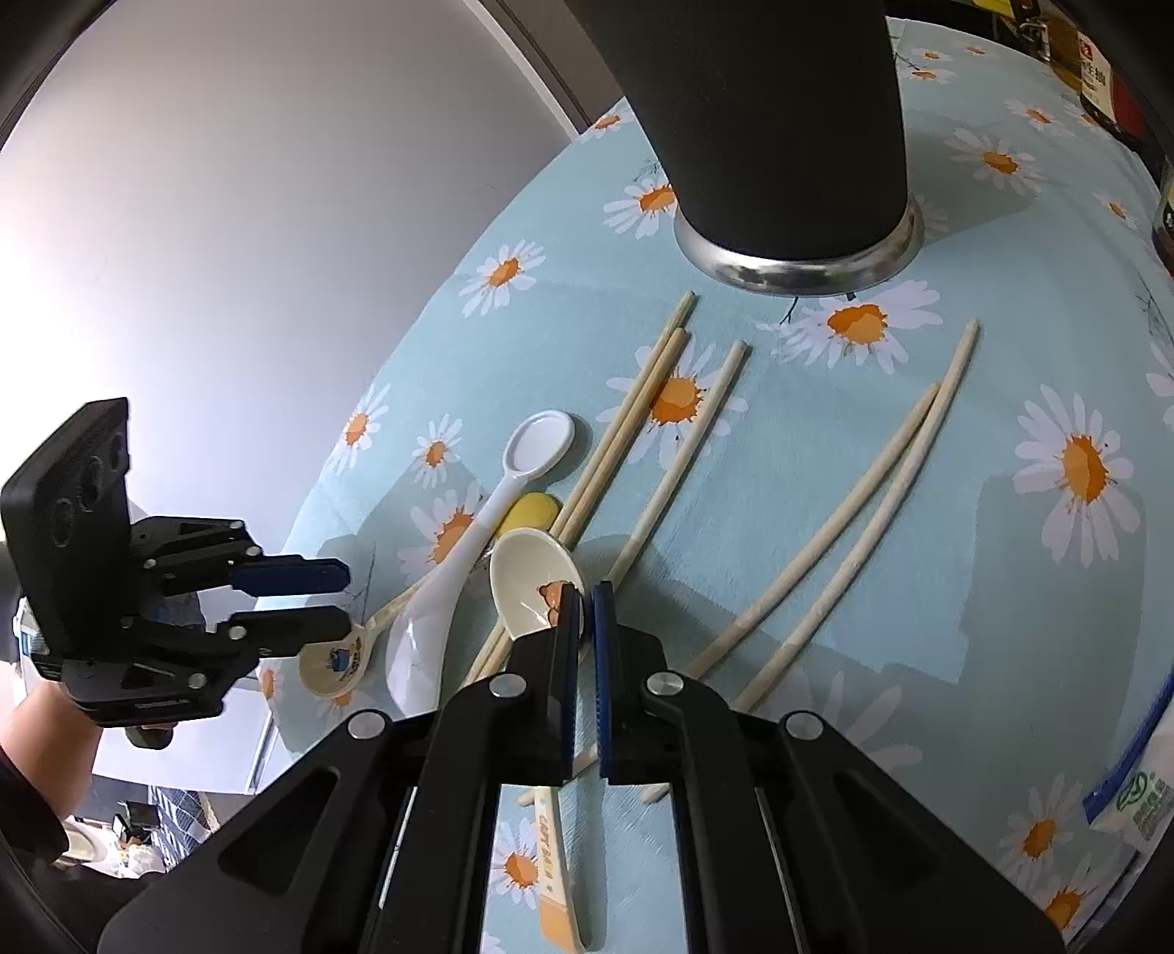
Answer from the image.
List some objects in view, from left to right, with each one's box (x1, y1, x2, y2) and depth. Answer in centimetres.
1. white plastic spoon: [386, 410, 575, 717], 14.8 cm
2. wooden chopstick: [462, 291, 696, 686], 15.8 cm
3. wooden chopstick: [467, 328, 688, 682], 16.0 cm
4. white plastic spoon: [490, 527, 585, 954], 14.3 cm
5. wooden chopstick: [517, 341, 748, 806], 14.5 cm

